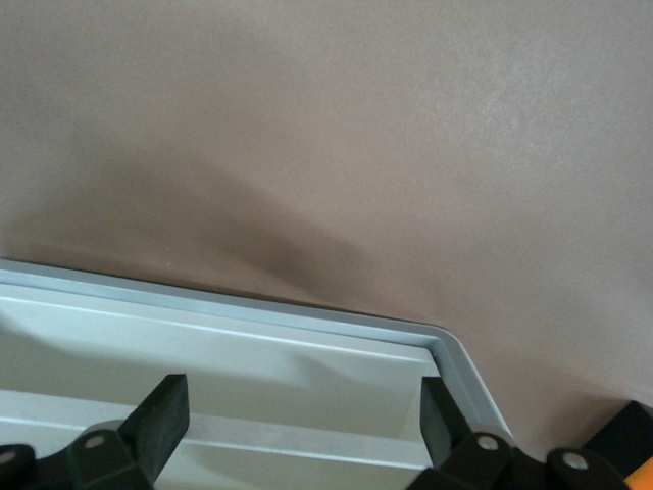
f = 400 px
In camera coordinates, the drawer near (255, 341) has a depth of 0.203 m.
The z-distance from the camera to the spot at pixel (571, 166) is 0.195 m.
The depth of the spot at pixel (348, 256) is 0.216 m.
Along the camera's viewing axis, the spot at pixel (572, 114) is 0.185 m out.
